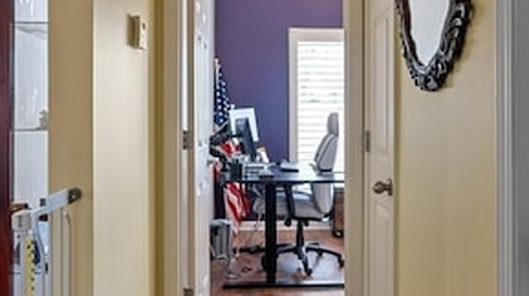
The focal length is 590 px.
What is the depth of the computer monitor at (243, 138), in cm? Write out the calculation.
Edge pixels: (238, 118), (254, 159)
Actual span ≈ 38.0 cm
Span in pixels = √((254 - 238)² + (159 - 118)²) = 44 px
Distance = focal length × actual span / span in pixels = 590 × 38.0 / 44 = 509.5 cm
